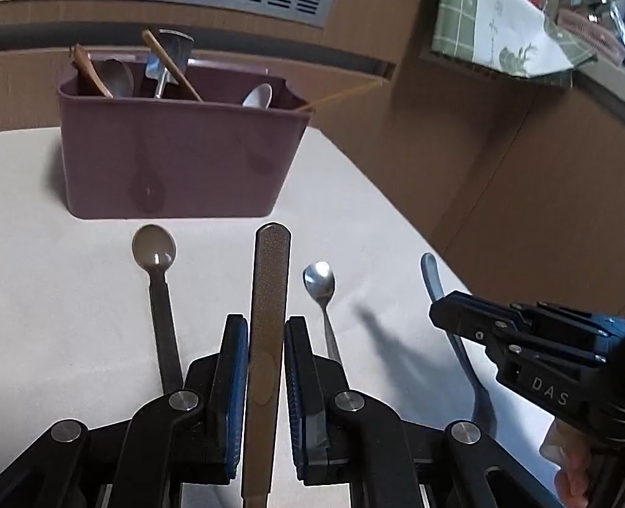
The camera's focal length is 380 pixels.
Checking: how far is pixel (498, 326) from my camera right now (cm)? Pixel (498, 326) has a depth from the camera of 19.2cm.
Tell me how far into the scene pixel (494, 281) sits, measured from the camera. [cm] Pixel (494, 281) appears at a camera distance of 86.5cm.
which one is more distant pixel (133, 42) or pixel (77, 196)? Comparing pixel (133, 42) with pixel (77, 196), the object at greater depth is pixel (133, 42).
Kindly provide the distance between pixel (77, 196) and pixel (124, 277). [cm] The distance of pixel (77, 196) from pixel (124, 277) is about 7.4cm.
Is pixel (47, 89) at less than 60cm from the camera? Yes
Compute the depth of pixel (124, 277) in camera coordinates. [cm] From the look of it, pixel (124, 277) is 23.9cm from the camera.
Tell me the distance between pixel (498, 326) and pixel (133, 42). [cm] The straight-line distance between pixel (498, 326) and pixel (133, 42) is 40.2cm.
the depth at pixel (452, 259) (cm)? The camera depth at pixel (452, 259) is 96.8cm.
